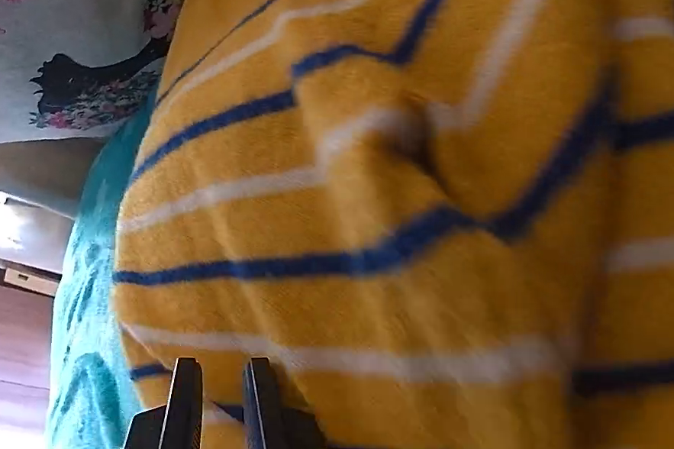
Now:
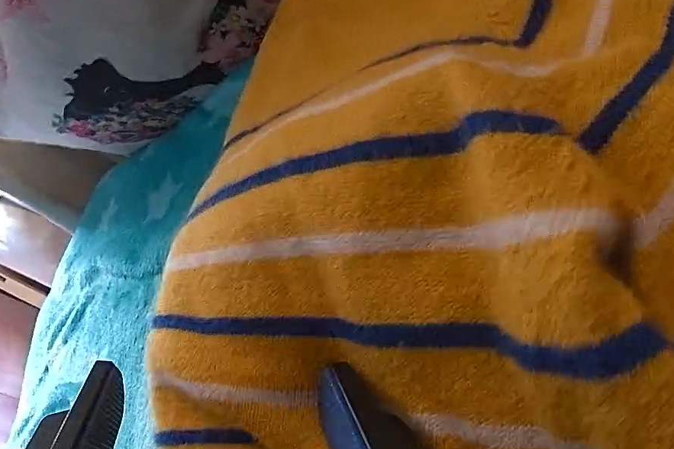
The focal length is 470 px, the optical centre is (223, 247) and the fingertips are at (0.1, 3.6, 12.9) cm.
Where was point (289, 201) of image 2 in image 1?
[189, 163]
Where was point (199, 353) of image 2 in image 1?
[144, 301]
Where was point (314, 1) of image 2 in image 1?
out of view
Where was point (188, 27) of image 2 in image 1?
[131, 9]
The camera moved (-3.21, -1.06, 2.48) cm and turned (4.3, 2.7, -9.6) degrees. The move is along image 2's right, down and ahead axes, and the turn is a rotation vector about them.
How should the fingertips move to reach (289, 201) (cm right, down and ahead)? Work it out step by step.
Match in image 1: (189, 163)
Lens distortion: small
Corrected for the turn = (189, 163) rotated by (-4.3, -2.7, 9.6) degrees = (179, 192)
Shift in x = 179 - 289 = -110 px
Pixels from centre = 179 - 223 = -44 px
Depth = (focal length · move right - pixels from centre · move ahead) / shift = (470 · (-3.21) - (-44) · 2.48) / (-110) = (-1508.7 - (-109.12)) / (-110) = -1399.58 / (-110) = 12.7 cm
Right of the camera = (x - centre x) · depth / focal length = (289 - 223) · 12.7 / 470 = 1.8 cm
Down from the camera = (y - centre y) · depth / focal length = (201 - 247) · 12.7 / 470 = -1.2 cm
From the fingertips = (right, down, depth) - fingertips = (1.8, -1.2, 12.7) - (0.1, 3.6, 12.9) = (1.7, -4.8, -0.2) cm
Between the fingers? no
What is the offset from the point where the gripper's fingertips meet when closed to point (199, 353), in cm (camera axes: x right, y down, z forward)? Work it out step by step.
Match in image 1: (144, 301)
Lens distortion: small
Corrected for the turn = (144, 301) rotated by (-4.3, -2.7, 9.6) degrees = (109, 321)
Shift in x = 109 - 199 = -90 px
Pixels from centre = 109 - 223 = -114 px
Depth = (focal length · move right - pixels from centre · move ahead) / shift = (470 · (-3.21) - (-114) · 2.48) / (-90) = (-1508.7 - (-282.72)) / (-90) = -1225.98 / (-90) = 13.6 cm
Right of the camera = (x - centre x) · depth / focal length = (199 - 223) · 13.6 / 470 = -0.7 cm
Down from the camera = (y - centre y) · depth / focal length = (353 - 247) · 13.6 / 470 = 3.1 cm
From the fingertips = (right, down, depth) - fingertips = (-0.7, 3.1, 13.6) - (0.1, 3.6, 12.9) = (-0.8, -0.5, 0.7) cm
Between the fingers? maybe
